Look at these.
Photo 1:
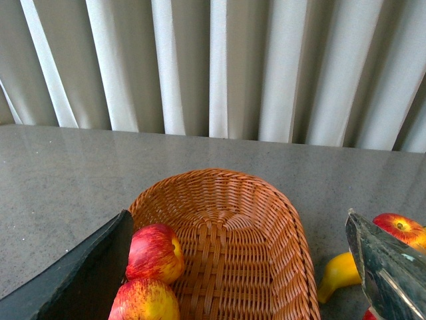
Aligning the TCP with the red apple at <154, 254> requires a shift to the left.
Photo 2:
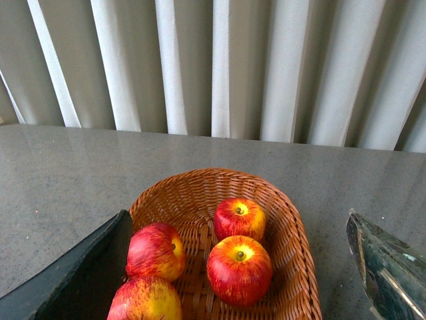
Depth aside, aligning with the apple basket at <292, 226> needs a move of 3.7 in to the right and 6.6 in down.
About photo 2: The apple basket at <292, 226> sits 13.3 in from the camera.
